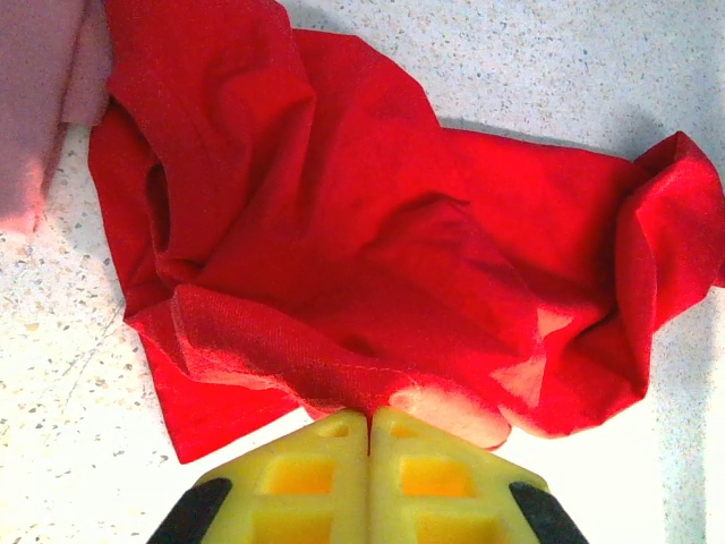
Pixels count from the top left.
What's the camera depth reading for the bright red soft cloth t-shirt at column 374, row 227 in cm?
24.8 cm

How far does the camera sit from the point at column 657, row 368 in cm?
40.5 cm

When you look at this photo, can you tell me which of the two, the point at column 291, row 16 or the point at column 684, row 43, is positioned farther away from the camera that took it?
The point at column 684, row 43

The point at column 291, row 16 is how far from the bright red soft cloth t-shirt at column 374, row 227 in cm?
12.7 cm

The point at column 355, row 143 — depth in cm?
23.9 cm

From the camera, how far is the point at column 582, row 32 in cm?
34.1 cm

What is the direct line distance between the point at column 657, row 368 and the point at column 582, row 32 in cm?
30.2 cm

